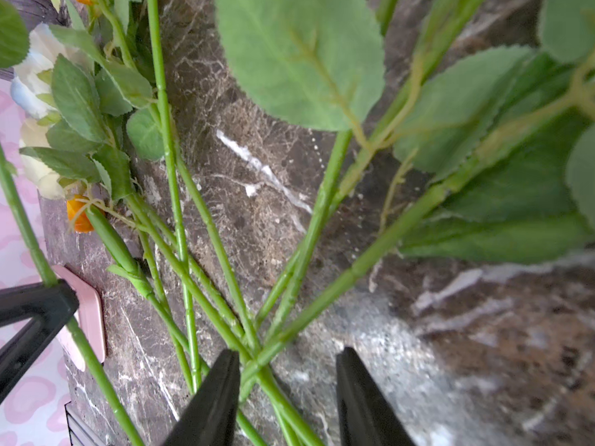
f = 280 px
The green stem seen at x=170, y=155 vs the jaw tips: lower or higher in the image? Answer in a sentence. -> The green stem seen at x=170, y=155 is higher in the image.
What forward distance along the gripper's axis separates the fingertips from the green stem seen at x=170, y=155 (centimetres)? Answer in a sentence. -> The green stem seen at x=170, y=155 lies ahead of the gripper tips, along the gripper axis, by 11.3 cm.
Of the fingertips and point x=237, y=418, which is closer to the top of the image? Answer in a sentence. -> The fingertips are closer to the top edge than point x=237, y=418.
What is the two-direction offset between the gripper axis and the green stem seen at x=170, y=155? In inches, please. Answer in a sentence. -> The alignment correction needed for the green stem seen at x=170, y=155 in the gripper's frame is 2.9 in to the left and 1.3 in up.
